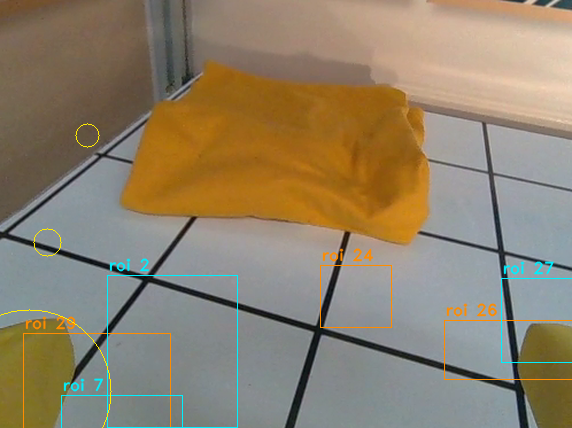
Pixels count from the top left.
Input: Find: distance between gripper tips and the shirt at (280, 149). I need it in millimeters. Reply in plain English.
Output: 211 millimetres.
